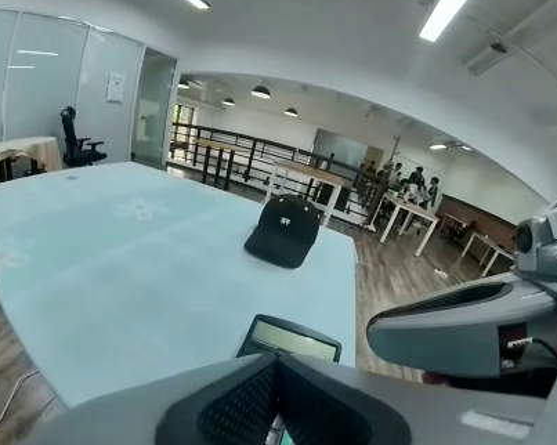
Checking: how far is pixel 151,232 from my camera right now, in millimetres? Relative to the camera, pixel 151,232 sits at a depth of 424mm.
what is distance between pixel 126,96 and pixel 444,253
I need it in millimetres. The estimated distance from pixel 444,253 to pixel 126,96 is 7000mm.
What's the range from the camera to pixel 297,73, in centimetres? In camera coordinates, pixel 297,73 has a depth of 332.0cm.
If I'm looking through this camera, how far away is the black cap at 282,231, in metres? Looking through the camera, the black cap at 282,231 is about 0.511m away.
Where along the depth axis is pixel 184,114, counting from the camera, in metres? From where the picture was taken, pixel 184,114 is about 5.516m away.
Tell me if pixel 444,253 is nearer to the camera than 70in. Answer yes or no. No.
